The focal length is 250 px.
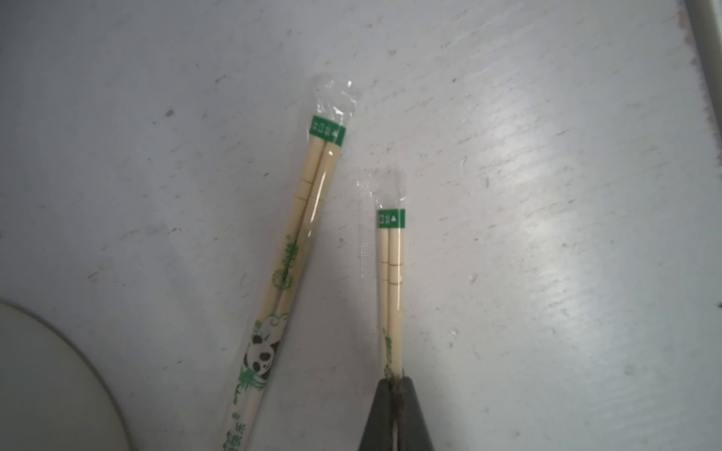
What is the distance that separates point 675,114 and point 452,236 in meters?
0.076

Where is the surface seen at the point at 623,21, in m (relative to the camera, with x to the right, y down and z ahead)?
(0.072, -0.064, 0.077)

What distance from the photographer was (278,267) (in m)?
0.099

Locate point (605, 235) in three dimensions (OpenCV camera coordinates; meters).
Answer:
(0.074, -0.003, 0.085)

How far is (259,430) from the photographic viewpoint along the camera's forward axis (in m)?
0.114

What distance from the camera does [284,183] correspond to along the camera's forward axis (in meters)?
0.096

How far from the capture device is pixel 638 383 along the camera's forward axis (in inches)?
3.55

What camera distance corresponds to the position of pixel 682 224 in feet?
0.268

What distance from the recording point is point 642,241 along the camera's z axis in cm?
8.4

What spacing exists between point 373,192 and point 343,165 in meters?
0.014

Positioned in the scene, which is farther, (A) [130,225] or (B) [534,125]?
(A) [130,225]

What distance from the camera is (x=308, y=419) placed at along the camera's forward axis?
0.110m

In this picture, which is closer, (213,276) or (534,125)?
(534,125)

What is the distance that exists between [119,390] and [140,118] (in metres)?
0.117

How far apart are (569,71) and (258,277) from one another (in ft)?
0.425

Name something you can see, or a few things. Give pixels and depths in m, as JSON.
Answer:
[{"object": "sleeve", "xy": [391, 219], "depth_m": 0.092}]

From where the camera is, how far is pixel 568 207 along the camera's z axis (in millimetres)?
85
